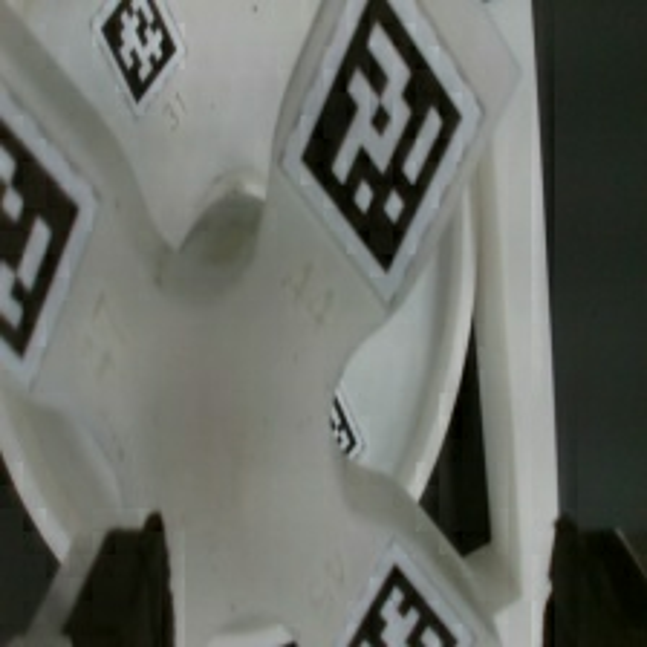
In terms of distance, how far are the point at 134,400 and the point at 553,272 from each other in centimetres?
21.0

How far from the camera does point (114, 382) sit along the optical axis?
0.270ft

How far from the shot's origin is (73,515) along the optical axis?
7.72 inches

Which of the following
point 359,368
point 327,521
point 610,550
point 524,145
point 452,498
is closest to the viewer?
point 610,550

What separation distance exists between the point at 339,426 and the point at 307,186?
0.476 feet

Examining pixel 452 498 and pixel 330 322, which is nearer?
pixel 330 322

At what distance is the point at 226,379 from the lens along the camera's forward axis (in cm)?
8.4

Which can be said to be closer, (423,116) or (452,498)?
(423,116)

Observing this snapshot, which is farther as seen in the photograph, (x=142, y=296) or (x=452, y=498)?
(x=452, y=498)

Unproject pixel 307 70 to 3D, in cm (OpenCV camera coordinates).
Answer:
(-0.3, -2.3, 7.6)

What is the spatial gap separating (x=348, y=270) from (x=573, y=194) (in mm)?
188

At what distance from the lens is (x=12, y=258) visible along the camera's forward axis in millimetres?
76

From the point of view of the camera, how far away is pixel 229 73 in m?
0.189

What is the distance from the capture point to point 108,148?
0.081 m

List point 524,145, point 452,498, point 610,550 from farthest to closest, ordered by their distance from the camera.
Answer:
point 452,498
point 524,145
point 610,550

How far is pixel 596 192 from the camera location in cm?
22.9

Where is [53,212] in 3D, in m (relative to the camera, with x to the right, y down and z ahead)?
(-0.045, -0.010, 0.075)

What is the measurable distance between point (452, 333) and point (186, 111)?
12.8cm

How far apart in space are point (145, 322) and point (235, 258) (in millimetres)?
17

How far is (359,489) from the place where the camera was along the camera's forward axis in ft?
0.321

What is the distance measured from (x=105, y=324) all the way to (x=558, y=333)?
8.74 inches

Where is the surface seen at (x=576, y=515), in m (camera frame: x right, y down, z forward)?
(0.138, 0.062, 0.254)

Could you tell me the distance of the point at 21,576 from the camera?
0.661ft
